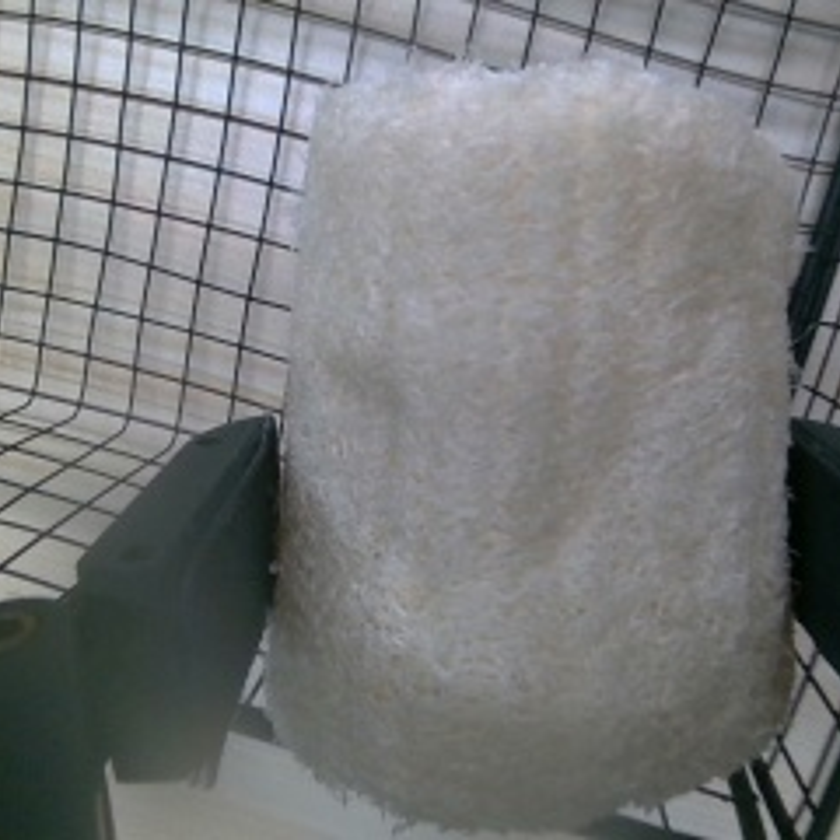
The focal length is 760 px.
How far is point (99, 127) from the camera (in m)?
0.181
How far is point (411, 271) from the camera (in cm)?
7.1
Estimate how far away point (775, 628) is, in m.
0.084
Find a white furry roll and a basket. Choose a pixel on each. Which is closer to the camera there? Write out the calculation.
White furry roll: at (533, 673), depth ≈ 7.5 cm
Basket: at (12, 166), depth ≈ 18.6 cm
Depths: 7.5 < 18.6
Answer: white furry roll
